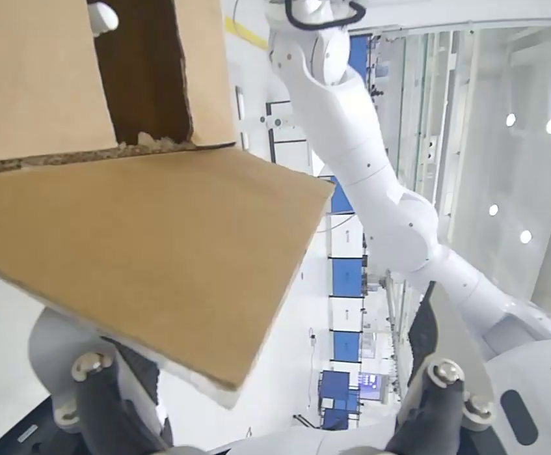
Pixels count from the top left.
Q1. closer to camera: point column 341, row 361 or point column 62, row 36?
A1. point column 62, row 36

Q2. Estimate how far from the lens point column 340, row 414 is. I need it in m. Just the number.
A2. 5.91

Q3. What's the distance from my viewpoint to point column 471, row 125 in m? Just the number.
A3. 6.33

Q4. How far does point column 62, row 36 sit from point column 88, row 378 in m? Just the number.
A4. 0.15

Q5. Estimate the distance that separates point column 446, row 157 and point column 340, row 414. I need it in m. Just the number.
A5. 5.83

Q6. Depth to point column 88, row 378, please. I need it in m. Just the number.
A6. 0.07

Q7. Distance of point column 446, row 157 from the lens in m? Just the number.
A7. 6.72

